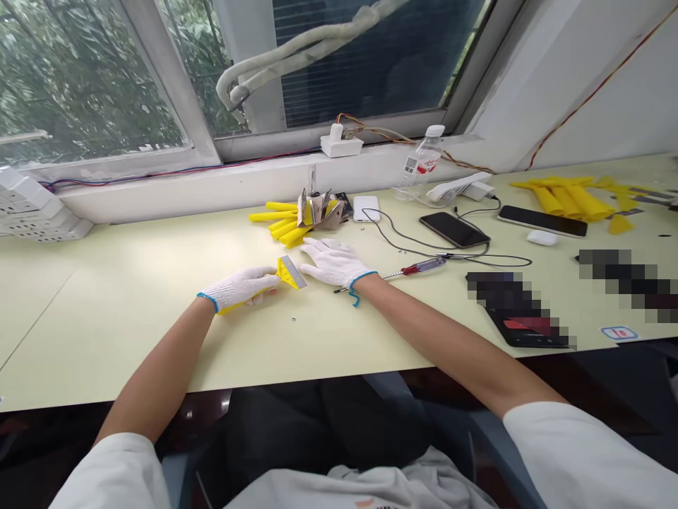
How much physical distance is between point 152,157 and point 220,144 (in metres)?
0.193

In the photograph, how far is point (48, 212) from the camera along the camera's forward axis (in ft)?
1.381

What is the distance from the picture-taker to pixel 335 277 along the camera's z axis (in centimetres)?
43.9

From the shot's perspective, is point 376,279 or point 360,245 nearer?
point 376,279

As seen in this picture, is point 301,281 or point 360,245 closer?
point 301,281

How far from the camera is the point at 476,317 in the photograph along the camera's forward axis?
0.450 m

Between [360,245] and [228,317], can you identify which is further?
[360,245]

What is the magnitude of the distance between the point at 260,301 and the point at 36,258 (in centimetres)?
73.2

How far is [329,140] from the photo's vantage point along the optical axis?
2.004 ft

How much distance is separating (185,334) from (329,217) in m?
0.455

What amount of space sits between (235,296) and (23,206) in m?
0.639

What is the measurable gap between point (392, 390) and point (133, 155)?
1.031m

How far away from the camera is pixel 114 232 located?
55.3cm

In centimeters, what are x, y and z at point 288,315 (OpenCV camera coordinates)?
(-9.4, 15.0, 40.7)

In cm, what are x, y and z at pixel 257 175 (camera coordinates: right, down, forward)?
(-22.2, -28.5, 57.9)

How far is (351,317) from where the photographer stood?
0.422 metres

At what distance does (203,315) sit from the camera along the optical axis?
1.012 ft

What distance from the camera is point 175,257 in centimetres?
57.7

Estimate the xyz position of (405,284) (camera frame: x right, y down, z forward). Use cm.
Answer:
(12.2, 7.8, 48.3)

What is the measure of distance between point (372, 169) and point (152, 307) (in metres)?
0.778

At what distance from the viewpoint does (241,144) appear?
1.932 ft
